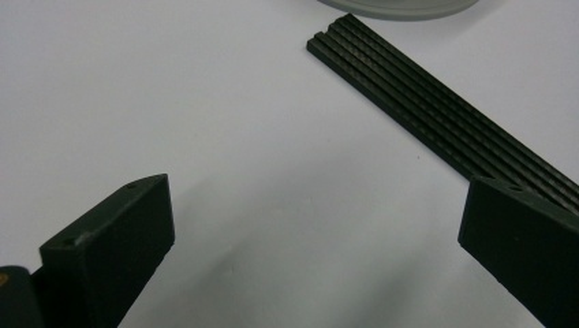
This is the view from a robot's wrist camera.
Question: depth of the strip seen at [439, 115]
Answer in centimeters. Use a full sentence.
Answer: The camera is separated from the strip seen at [439, 115] by 14.6 cm.

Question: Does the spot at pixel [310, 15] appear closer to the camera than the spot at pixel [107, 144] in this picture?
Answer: no

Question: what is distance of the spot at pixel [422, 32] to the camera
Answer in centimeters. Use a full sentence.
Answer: The distance from the camera to the spot at pixel [422, 32] comes out to 18.2 cm.

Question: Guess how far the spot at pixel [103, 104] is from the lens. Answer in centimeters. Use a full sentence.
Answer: Along the camera's viewing axis, the spot at pixel [103, 104] is 14.9 cm out.

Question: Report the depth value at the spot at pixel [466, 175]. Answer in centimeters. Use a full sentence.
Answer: The spot at pixel [466, 175] has a depth from the camera of 13.3 cm.

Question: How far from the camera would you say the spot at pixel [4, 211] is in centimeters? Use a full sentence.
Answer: The distance between the lens and the spot at pixel [4, 211] is 12.3 cm.

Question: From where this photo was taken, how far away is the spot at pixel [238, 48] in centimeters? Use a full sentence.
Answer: The range from the camera to the spot at pixel [238, 48] is 17.0 cm.

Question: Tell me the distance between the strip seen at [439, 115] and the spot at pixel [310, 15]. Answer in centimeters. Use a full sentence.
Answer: The distance of the strip seen at [439, 115] from the spot at pixel [310, 15] is about 10.0 cm.

